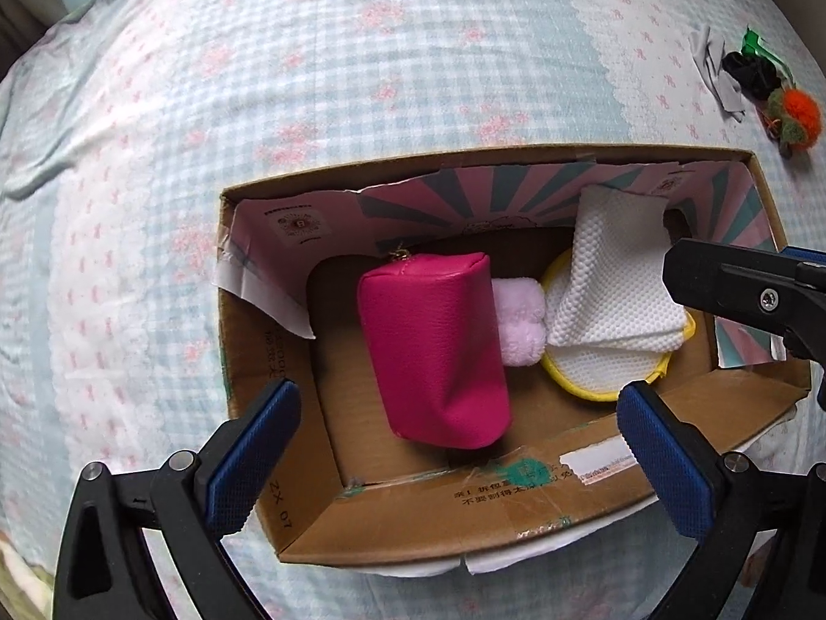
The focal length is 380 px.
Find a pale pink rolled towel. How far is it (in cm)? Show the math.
Pixel: (521, 323)
Edge pixels: (516, 278), (527, 365)
Span in pixels = sqrt((527 - 516)^2 + (365 - 278)^2) = 88 px
Actual span ≈ 5.0 cm
Distance = focal length * actual span / span in pixels = 380 * 5.0 / 88 = 21.6 cm
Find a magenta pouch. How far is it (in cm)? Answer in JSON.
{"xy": [436, 349], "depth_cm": 17.9}
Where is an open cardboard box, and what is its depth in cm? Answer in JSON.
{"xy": [436, 503], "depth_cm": 16.6}
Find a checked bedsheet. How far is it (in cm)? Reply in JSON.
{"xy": [339, 53], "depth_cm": 27.6}
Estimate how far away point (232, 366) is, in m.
0.135
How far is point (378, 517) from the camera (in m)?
0.156
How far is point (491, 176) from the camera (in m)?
0.179
